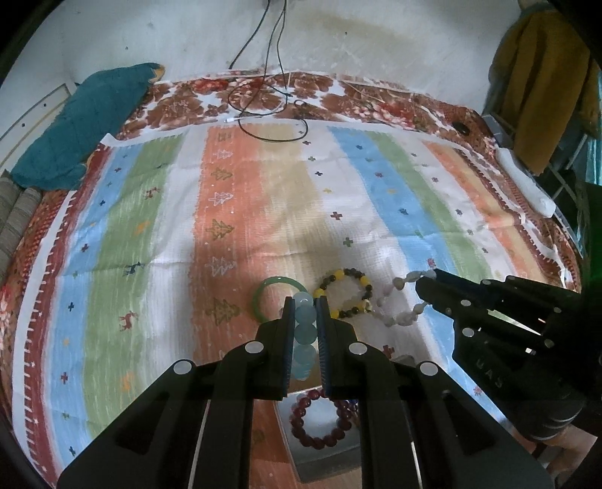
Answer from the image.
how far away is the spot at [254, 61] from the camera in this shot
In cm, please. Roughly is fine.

Approximately 66 cm

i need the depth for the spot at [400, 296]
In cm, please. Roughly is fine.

Approximately 31 cm

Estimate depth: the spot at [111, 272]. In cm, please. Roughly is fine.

Approximately 26 cm

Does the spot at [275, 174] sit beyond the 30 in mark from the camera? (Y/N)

N

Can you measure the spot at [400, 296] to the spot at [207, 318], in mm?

Approximately 260 mm

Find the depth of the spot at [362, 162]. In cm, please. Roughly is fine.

Approximately 50 cm

